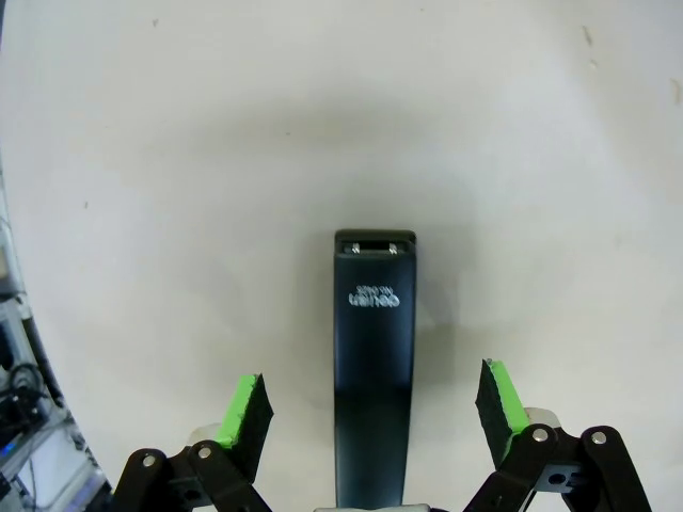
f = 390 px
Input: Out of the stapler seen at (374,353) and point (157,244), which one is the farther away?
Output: point (157,244)
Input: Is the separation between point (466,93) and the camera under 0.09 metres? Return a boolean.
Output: false
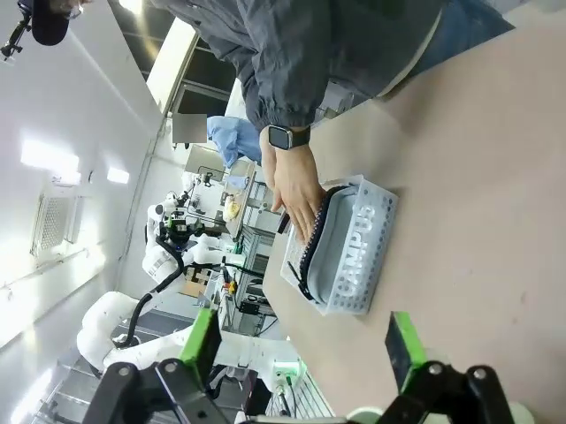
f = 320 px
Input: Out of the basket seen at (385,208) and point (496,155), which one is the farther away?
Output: basket seen at (385,208)
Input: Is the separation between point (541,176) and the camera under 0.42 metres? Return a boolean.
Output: true
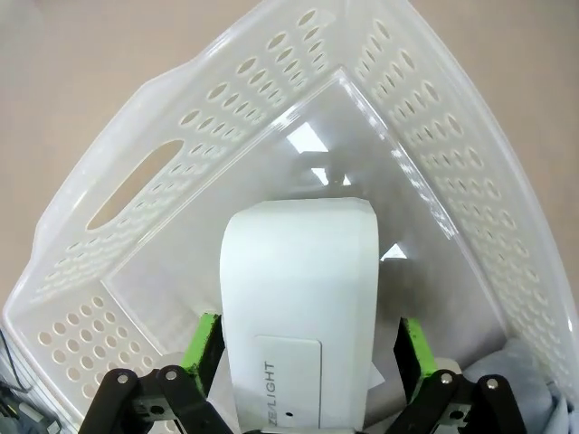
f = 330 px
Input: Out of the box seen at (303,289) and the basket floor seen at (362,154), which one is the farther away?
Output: basket floor
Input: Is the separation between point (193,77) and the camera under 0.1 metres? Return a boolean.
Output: true
